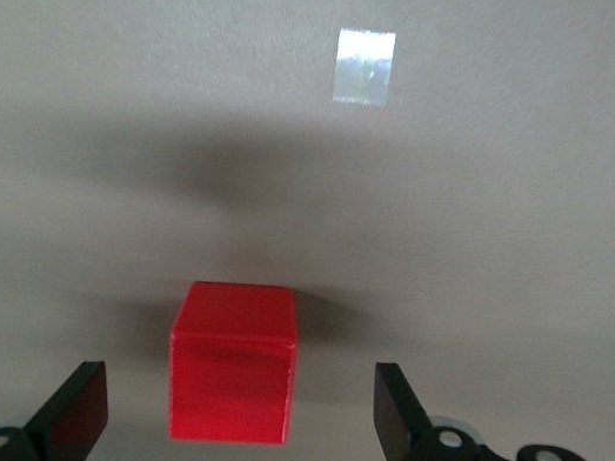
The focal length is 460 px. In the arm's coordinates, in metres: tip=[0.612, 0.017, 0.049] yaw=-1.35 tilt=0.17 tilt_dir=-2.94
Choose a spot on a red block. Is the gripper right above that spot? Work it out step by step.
Red block: at (234, 338)
Spot straight below the gripper: (244, 353)
Error right in the image ≈ -0.004 m
Error up in the image ≈ 0.006 m
Image right, in the arm's axes = (cos(yaw), sin(yaw)) = (cos(-1.35), sin(-1.35)) = (0.219, -0.976)
Image up, in the arm's axes = (-sin(yaw), cos(yaw)) = (0.976, 0.219)
Move = error right × image right + error up × image up = -0.004 × (0.219, -0.976) + 0.006 × (0.976, 0.219) = (0.005, 0.005) m
Target = tip + move = (0.612, 0.017) + (0.005, 0.005) = (0.617, 0.022) m
Length of the move = √(0.005² + 0.005²) = 0.007 m
Lined up (within 0.02 m)? 0.007 < 0.02, so yes
